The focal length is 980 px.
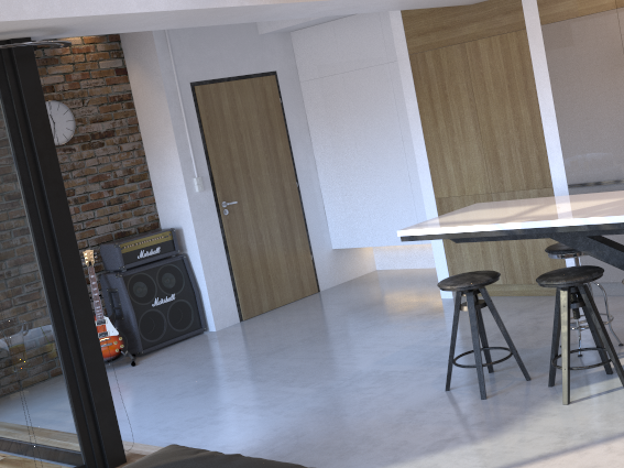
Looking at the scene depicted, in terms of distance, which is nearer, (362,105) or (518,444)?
(518,444)

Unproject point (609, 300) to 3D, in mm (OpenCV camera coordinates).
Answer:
(2104, 471, 6770)

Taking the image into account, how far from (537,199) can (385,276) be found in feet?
12.1

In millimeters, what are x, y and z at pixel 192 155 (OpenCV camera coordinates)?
(-1011, -666, 8421)

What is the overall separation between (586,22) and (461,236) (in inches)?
81.4

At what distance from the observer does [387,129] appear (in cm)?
869

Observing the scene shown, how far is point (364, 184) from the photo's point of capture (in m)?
9.04

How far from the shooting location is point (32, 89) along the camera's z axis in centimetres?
458

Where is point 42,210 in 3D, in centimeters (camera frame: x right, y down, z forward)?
(-123, -11, 462)

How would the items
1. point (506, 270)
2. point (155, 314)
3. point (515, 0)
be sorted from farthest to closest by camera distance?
point (155, 314) → point (506, 270) → point (515, 0)

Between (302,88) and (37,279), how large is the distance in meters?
5.08

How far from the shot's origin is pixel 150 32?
825 cm

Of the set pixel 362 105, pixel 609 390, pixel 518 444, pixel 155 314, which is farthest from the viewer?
pixel 362 105

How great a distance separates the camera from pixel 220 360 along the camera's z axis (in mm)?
7422

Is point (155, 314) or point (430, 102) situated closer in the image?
point (430, 102)

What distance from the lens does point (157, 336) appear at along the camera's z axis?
8.24 m

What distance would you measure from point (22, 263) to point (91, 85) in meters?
4.01

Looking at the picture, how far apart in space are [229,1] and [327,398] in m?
2.44

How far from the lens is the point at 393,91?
854 cm

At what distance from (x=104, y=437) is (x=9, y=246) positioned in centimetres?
100

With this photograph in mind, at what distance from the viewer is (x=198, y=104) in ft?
27.9

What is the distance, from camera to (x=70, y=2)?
4.17 m

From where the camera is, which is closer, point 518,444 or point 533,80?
point 518,444
